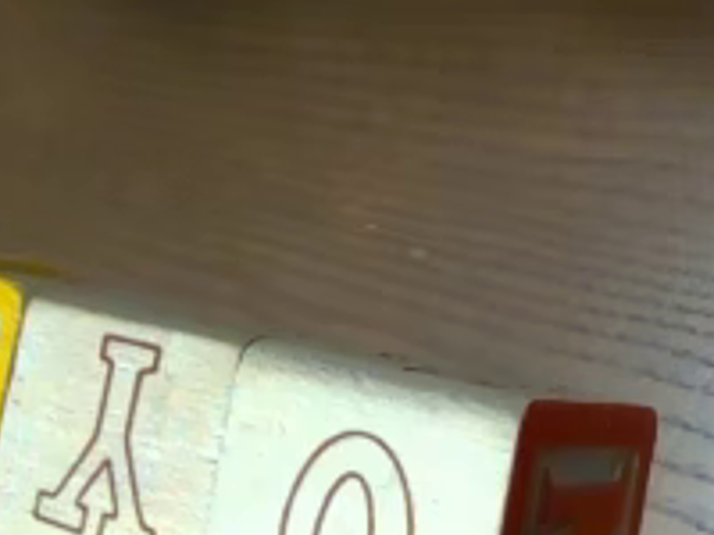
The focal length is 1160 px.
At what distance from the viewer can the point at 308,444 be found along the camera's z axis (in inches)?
4.36

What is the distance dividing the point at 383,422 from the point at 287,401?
0.037ft

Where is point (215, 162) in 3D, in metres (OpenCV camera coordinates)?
(-0.033, -0.026, 0.291)

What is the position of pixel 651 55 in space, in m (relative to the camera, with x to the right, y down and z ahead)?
(0.054, -0.039, 0.205)

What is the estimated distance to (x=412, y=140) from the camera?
24.7cm

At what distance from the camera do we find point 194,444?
4.65 inches

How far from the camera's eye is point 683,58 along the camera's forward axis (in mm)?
201

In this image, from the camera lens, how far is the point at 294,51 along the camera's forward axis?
265mm

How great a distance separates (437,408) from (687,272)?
0.388 ft

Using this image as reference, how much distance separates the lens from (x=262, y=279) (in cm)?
28.8

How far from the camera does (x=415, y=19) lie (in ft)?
0.788

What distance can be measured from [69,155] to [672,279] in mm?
184

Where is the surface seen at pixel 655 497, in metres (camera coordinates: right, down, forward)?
(0.059, 0.046, 0.225)

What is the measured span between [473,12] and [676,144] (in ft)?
0.169

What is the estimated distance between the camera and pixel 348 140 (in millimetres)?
260

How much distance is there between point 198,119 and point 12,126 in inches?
3.13

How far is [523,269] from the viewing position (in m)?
0.235
